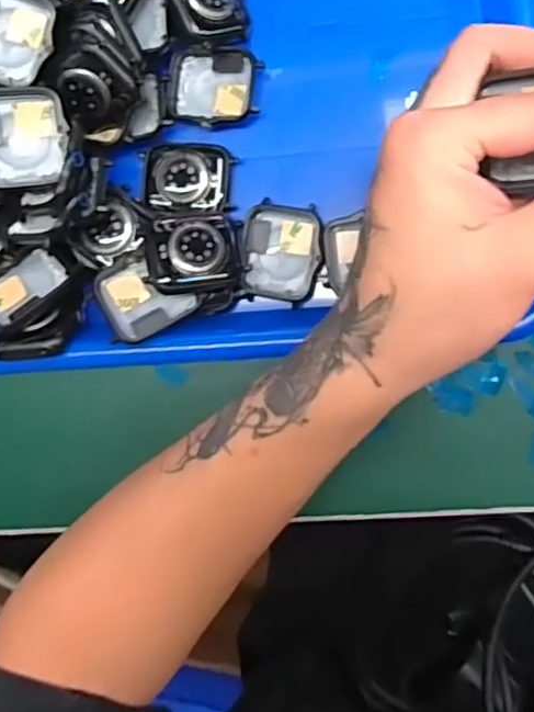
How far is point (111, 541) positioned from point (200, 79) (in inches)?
8.28

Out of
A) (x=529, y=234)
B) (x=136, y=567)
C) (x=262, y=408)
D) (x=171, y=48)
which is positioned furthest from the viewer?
(x=171, y=48)

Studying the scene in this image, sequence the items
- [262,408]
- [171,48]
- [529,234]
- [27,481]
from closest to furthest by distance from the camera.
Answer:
[529,234]
[262,408]
[171,48]
[27,481]

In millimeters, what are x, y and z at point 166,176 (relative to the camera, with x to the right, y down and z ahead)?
(-49, -86, 311)

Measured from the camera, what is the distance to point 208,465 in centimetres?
26.1

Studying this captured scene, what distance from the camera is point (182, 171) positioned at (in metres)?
0.311

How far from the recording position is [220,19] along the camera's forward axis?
29.5 centimetres

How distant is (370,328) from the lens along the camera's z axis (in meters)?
0.223

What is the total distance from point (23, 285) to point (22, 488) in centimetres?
14.5

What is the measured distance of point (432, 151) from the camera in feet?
0.649

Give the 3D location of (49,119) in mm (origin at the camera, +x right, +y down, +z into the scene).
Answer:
(-97, -105, 286)

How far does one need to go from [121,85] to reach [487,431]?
23.2cm

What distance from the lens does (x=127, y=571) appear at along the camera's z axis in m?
0.278

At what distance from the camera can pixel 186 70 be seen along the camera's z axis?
1.023 feet

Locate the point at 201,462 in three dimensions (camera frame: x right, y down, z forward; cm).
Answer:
(-2.4, 3.8, 26.3)

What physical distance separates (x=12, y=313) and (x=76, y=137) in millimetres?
85

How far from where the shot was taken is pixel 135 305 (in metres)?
0.308

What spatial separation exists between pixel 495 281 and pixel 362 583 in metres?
0.288

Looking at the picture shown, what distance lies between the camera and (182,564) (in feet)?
0.918

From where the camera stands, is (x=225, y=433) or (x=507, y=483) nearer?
(x=225, y=433)

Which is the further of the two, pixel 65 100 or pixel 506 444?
pixel 506 444

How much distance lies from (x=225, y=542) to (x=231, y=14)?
23.4 centimetres

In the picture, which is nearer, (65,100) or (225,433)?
(225,433)
